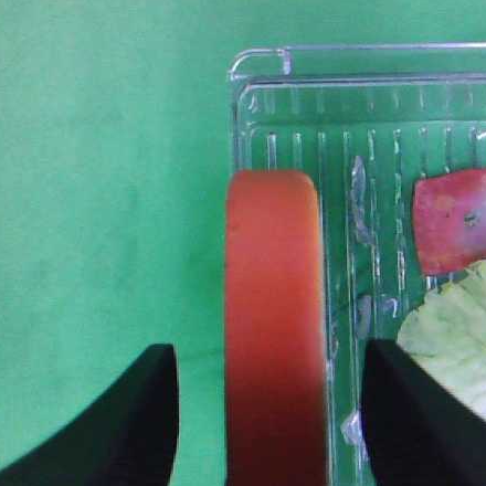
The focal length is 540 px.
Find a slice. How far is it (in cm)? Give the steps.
Position in the image: (275, 369)
Edge pixels: (226, 349), (324, 348)
Size in pixels = √((324 - 226)² + (349 - 348)²) = 98 px
True size ≈ 1.9 cm
Distance from the camera = focal length × true size / size in pixels = 540 × 1.9 / 98 = 10.5 cm
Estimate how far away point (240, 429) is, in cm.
10.0
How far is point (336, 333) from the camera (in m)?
0.24
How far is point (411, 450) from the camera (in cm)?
8.8
